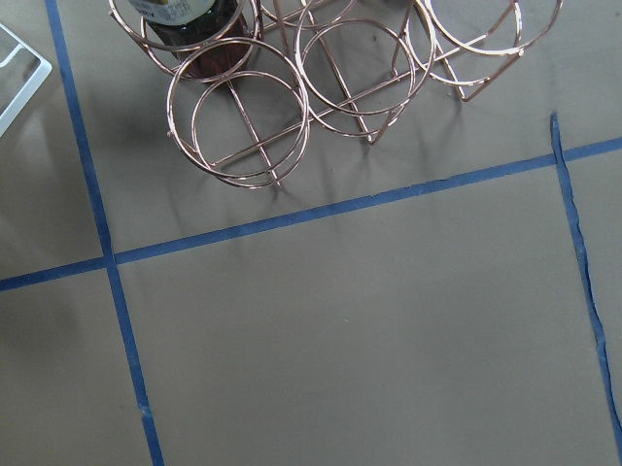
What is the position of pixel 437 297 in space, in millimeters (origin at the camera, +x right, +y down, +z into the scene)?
(110, 54, 392)

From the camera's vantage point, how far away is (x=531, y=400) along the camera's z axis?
39.3cm

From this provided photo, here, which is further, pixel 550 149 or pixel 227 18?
pixel 550 149

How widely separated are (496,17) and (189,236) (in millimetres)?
327

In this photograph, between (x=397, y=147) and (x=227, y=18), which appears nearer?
(x=227, y=18)

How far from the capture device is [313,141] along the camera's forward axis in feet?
1.285

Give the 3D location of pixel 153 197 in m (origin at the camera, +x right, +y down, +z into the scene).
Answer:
(-0.137, -0.033, 0.392)

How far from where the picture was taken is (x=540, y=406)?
1.290 feet

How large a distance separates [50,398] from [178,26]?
0.328 m

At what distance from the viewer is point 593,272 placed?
392 mm

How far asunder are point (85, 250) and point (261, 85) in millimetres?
210

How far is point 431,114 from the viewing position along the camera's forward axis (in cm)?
39.1

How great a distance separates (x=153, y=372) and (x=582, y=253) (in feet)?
1.270

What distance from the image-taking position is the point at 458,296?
1.287ft

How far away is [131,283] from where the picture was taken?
39.2 cm

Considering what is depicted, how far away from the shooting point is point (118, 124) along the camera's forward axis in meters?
0.391

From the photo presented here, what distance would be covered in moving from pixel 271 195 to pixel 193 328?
13.4cm

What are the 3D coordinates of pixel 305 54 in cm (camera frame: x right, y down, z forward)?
(-0.5, -15.0, 37.4)

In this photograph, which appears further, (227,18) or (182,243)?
(182,243)

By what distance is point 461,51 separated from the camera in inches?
15.40

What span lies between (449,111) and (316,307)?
0.206m
